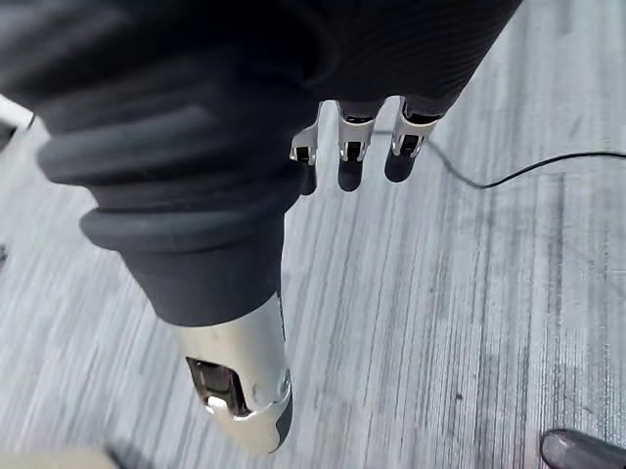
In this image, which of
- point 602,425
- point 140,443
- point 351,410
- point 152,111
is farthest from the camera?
point 140,443

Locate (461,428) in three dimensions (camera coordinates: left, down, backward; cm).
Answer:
(-26.5, 30.9, -50.0)

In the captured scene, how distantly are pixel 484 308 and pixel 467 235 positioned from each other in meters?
0.143

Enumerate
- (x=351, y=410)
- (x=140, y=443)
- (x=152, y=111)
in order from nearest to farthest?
(x=152, y=111), (x=351, y=410), (x=140, y=443)

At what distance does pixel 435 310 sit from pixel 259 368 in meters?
0.568

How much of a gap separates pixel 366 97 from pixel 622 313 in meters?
0.604

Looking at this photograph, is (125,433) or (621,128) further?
(125,433)

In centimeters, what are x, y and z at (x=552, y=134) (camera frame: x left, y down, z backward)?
(-47.4, -21.6, -56.2)

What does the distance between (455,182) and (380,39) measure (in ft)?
2.194

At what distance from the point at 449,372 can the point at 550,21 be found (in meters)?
0.779

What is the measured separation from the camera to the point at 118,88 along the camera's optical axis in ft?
0.129

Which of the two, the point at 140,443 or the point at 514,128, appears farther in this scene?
the point at 140,443

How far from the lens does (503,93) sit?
2.093 feet

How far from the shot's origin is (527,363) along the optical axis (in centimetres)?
48.0

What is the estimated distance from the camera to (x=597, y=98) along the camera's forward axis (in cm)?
53.7

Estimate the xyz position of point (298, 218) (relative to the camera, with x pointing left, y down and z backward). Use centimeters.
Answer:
(1.9, -8.2, -85.9)

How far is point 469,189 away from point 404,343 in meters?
0.345

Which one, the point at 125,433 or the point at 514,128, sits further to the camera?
the point at 125,433

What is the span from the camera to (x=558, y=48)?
602 mm

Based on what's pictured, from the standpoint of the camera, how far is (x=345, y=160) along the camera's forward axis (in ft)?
0.583

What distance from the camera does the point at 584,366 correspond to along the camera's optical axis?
1.449 ft

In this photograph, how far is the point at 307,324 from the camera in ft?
2.368

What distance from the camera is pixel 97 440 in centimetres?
106.0
